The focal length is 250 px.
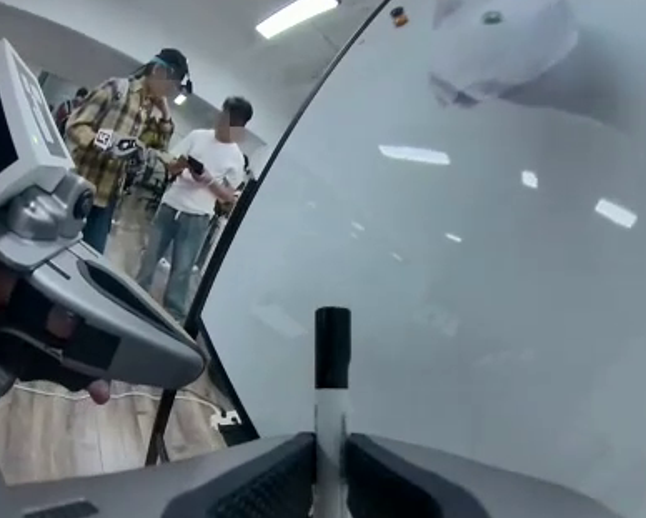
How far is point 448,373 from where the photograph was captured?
0.17 meters

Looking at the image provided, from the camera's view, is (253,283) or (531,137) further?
(253,283)

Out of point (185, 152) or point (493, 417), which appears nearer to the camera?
point (493, 417)

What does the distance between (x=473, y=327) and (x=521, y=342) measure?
0.127 feet

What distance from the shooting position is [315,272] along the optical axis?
315 mm

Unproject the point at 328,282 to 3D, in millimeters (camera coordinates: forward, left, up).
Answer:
(295, -7, -27)

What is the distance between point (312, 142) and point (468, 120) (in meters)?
0.26

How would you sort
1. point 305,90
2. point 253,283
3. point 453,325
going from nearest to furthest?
point 453,325, point 253,283, point 305,90

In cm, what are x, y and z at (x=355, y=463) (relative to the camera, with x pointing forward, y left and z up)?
(8.4, -1.4, -8.6)

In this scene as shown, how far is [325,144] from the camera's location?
396 millimetres

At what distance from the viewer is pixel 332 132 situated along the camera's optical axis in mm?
397

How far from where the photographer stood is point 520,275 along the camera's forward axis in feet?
0.54

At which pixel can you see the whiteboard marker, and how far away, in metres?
[330,458], 0.091 metres

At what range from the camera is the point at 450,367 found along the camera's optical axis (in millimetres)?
175

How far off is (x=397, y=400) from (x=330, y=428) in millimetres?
122

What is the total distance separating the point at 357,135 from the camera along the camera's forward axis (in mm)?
352

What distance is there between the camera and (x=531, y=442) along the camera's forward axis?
114mm

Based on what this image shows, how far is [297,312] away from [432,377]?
0.606ft
